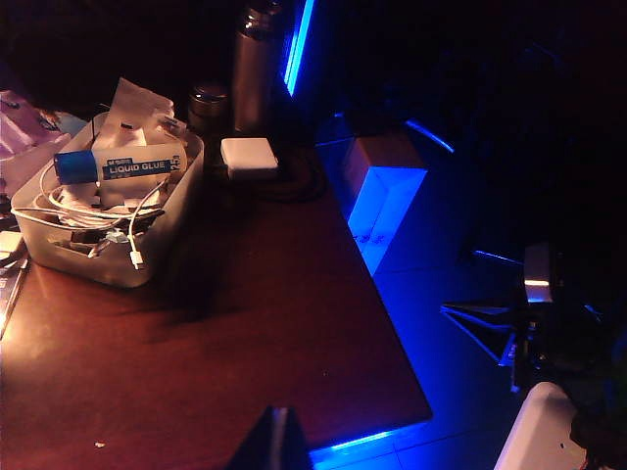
The estimated width of the white power adapter @ 249,157 is eight centimetres.
The distance from the white power adapter @ 249,157 to the blue cap @ 74,166 is twenty-six centimetres.
Of the white power adapter @ 249,157 and the blue cap @ 74,166, the one sitting further away is the white power adapter.
